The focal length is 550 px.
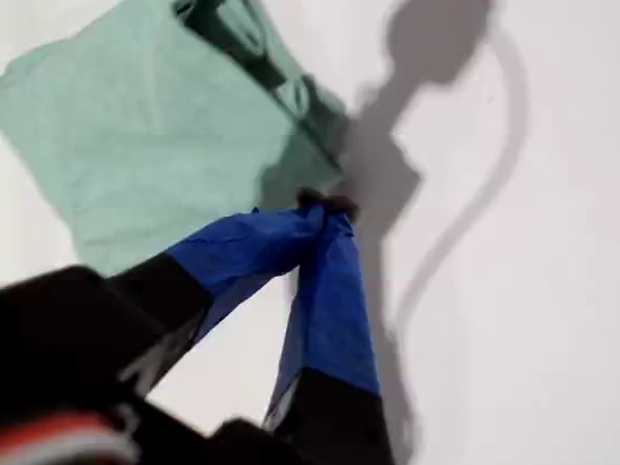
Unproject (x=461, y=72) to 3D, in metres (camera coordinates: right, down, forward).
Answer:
(0.072, -0.076, 0.267)

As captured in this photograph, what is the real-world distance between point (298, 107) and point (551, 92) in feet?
0.383

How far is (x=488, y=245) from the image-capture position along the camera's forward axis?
28.1 centimetres

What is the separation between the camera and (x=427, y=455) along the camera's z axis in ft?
1.053

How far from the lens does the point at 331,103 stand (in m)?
0.282

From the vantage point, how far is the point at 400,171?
285 millimetres

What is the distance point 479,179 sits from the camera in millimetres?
275

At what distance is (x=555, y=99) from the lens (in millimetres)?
259

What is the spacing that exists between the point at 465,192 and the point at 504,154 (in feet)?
0.083

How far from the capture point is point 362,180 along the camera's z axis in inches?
11.45

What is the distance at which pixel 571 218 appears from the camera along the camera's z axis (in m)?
0.268

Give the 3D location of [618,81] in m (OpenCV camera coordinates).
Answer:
(0.137, -0.067, 0.251)

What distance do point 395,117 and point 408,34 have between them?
39 mm

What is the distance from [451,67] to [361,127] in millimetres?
51
